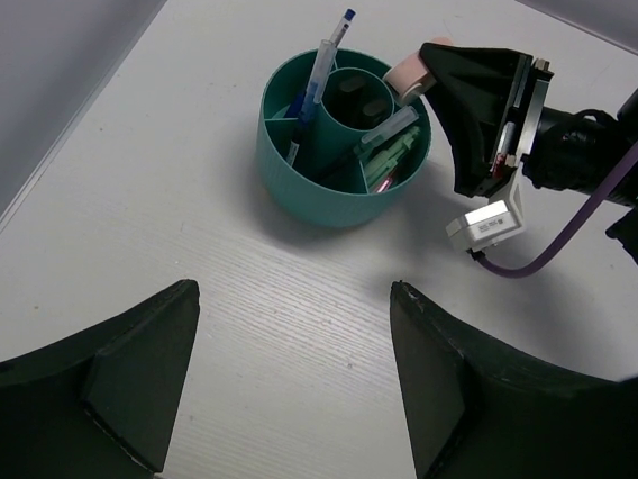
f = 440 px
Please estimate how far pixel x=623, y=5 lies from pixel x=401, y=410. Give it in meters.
0.644 meters
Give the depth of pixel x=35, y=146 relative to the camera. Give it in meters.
0.411 meters
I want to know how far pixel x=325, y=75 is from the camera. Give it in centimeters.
32.4 centimeters
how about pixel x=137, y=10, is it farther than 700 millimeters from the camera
nope
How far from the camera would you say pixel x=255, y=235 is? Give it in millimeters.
418 millimeters
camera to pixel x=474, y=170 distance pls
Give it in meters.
0.342 meters
